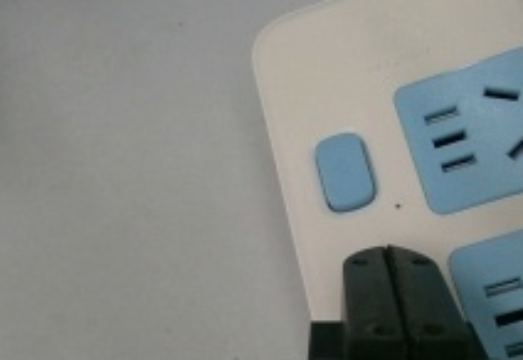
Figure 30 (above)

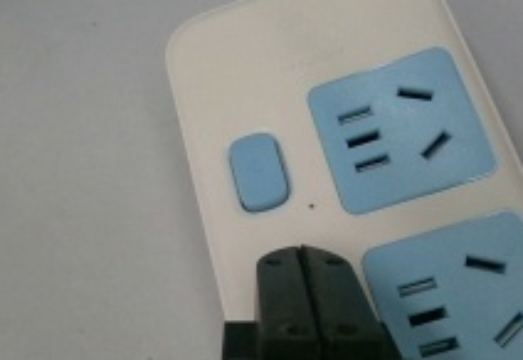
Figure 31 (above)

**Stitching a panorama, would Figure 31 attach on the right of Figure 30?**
yes

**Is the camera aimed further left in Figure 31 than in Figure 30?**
no

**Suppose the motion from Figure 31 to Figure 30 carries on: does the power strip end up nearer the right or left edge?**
right

